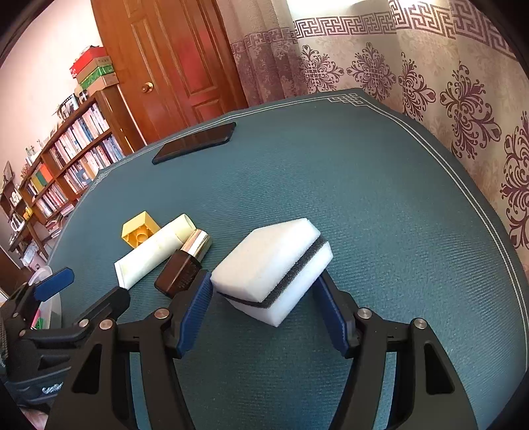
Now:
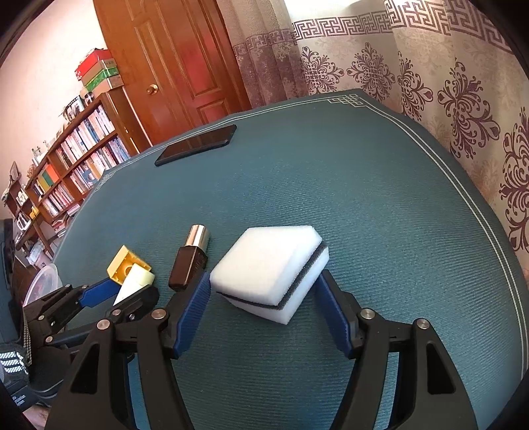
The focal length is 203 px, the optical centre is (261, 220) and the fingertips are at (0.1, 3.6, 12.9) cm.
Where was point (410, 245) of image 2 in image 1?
[413, 243]
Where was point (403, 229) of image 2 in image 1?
[408, 228]
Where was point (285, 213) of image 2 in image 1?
[294, 211]
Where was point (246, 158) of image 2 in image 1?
[248, 156]
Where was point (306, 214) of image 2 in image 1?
[316, 212]
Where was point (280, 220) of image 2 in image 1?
[289, 218]
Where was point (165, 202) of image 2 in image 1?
[165, 201]
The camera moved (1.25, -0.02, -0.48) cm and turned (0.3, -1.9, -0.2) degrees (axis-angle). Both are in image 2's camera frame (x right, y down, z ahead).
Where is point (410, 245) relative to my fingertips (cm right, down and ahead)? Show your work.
In image 1: (413, 243)
Lens distortion: too large to triangulate
Depth by eye ≈ 11.7 cm
Right of the camera ≈ 10.7 cm
Down from the camera ≈ 1.8 cm
From the fingertips = (right, down, depth) − fingertips = (10.7, 1.8, 11.7) − (0.1, 3.6, 12.9) = (10.6, -1.8, -1.2) cm
Between the fingers? no
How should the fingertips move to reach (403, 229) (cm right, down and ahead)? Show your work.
In image 1: (408, 228)
Lens distortion: too large to triangulate
Depth by eye ≈ 12.7 cm
Right of the camera ≈ 10.9 cm
Down from the camera ≈ 0.6 cm
From the fingertips = (right, down, depth) − fingertips = (10.9, 0.6, 12.7) − (0.1, 3.6, 12.9) = (10.8, -3.0, -0.2) cm
Between the fingers? no
